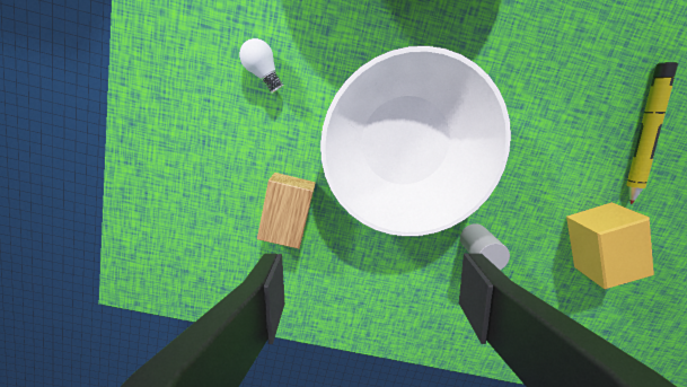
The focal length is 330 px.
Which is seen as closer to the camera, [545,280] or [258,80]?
[258,80]

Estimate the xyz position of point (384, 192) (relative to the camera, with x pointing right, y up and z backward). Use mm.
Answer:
(32, 1, -262)

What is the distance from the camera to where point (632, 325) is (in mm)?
314

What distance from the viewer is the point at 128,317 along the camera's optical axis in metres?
1.35

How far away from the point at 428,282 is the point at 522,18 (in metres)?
0.22

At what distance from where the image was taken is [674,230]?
0.29 meters

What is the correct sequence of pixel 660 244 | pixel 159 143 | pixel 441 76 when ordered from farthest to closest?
pixel 660 244 > pixel 159 143 > pixel 441 76

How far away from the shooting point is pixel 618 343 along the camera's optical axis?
0.32 metres

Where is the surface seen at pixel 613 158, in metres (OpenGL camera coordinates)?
(0.218, 0.028, -0.267)

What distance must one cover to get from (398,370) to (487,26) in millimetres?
1515

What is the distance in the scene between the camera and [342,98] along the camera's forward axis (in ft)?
0.72

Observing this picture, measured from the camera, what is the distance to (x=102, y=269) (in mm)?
289

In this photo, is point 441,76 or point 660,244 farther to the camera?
point 660,244

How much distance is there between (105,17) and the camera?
103.9 cm

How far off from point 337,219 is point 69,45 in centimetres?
127.3

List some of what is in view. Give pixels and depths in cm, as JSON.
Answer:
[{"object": "cylinder", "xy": [484, 244], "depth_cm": 24.8}, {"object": "block", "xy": [285, 210], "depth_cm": 24.9}, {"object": "bowl", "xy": [415, 141], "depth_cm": 25.7}, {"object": "marker", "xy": [651, 128], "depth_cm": 25.0}, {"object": "bulb", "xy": [261, 63], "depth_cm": 22.4}]

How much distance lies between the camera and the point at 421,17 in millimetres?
236

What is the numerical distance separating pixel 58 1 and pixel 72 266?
3.054 ft
